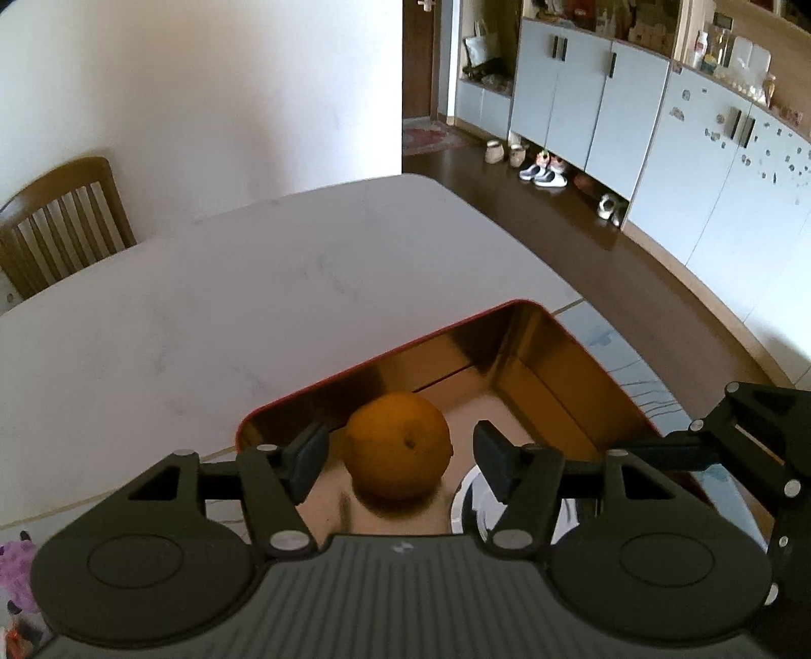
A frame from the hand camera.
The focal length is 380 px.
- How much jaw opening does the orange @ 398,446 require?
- Approximately 5.2 cm.
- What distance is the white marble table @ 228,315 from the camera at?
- Approximately 29.1 cm.
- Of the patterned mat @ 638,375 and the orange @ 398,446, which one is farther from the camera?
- The patterned mat.
